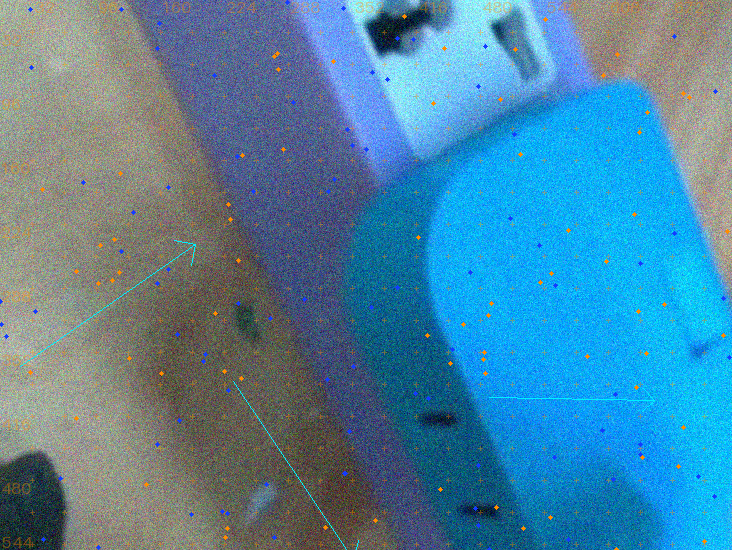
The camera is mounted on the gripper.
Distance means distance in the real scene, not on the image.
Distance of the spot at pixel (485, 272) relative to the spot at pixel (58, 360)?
approx 56 mm
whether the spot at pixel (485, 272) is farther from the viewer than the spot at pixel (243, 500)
No
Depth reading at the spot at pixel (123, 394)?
Estimated at 163 mm.
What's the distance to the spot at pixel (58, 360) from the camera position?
It's roughly 157 mm from the lens.
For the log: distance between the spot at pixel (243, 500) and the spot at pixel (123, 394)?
roughly 24 mm
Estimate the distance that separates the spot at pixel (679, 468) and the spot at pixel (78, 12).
100 mm
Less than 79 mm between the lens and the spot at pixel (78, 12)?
No
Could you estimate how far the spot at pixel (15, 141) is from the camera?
About 158 mm from the camera.
